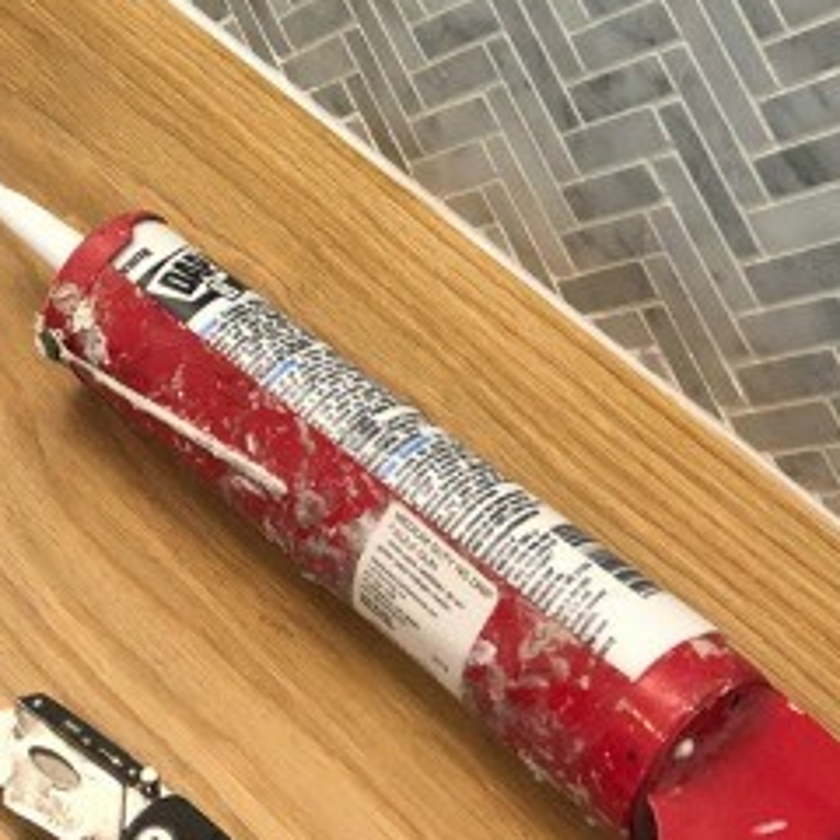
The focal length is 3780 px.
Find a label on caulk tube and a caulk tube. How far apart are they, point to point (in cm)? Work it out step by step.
Label on caulk tube: at (421, 484), depth ≈ 102.7 cm
Caulk tube: at (393, 516), depth ≈ 102.3 cm
Difference in the image plane ≈ 1.1 cm
Depth difference = 102.7 - 102.3 = 0.4 cm
Total distance = sqrt(difference in the image plane^2 + depth difference^2) = sqrt(1.1^2 + 0.4^2) = 1.2 cm
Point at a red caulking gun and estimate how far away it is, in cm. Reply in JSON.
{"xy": [558, 708], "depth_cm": 98.0}
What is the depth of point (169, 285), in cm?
109.5
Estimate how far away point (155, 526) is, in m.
1.10
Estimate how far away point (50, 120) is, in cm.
125.0
